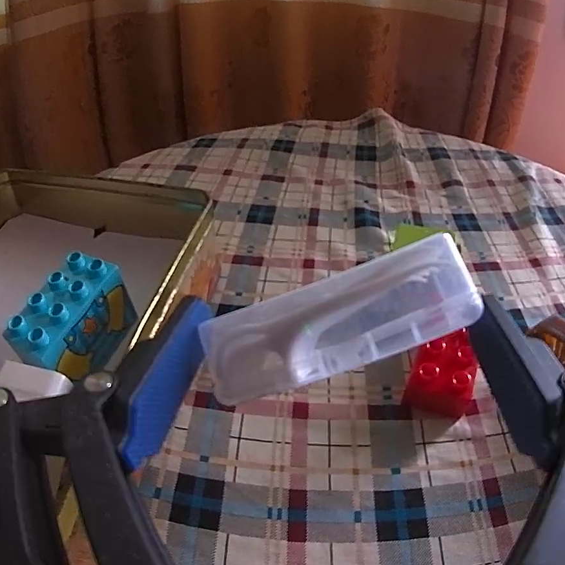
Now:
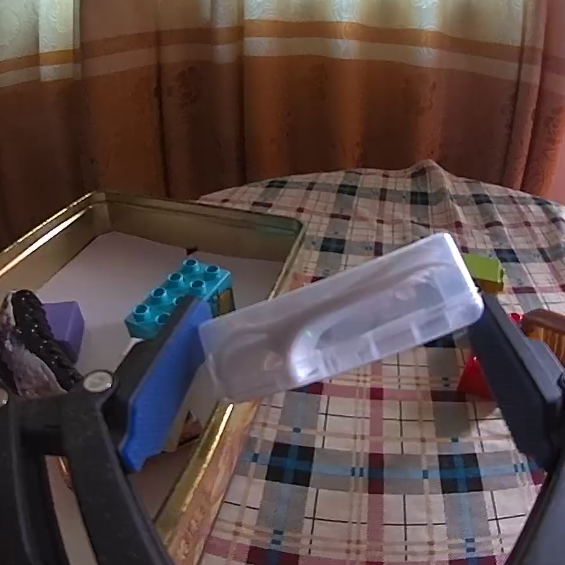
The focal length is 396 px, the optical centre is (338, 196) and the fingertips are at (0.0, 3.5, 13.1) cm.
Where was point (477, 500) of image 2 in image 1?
[421, 548]
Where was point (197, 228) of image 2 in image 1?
[106, 204]
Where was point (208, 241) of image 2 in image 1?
[117, 218]
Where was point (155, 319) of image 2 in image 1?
[30, 334]
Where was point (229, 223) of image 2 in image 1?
[137, 198]
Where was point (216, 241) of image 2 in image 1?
[125, 218]
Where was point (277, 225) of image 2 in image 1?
[184, 199]
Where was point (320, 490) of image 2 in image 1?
[231, 535]
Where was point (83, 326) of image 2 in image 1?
out of view
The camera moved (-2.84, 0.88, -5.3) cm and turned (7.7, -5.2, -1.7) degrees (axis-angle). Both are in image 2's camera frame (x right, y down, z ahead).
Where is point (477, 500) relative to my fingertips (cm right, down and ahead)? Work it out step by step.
In image 1: (421, 548)
Lens distortion: too large to triangulate
Depth by eye ≈ 13.7 cm
Right of the camera ≈ 6.6 cm
Down from the camera ≈ 14.4 cm
Offset = (right, down, depth) − fingertips = (6.6, 14.4, 13.7) − (0.0, 3.5, 13.1) = (6.6, 10.9, 0.6) cm
Between the fingers? no
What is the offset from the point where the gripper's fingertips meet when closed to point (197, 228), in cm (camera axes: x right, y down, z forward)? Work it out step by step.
In image 1: (106, 204)
Lens distortion: too large to triangulate
Depth by eye ≈ 30.1 cm
Right of the camera ≈ -11.2 cm
Down from the camera ≈ 2.6 cm
Offset = (right, down, depth) − fingertips = (-11.2, 2.6, 30.1) − (0.0, 3.5, 13.1) = (-11.2, -0.9, 17.0) cm
Between the fingers? no
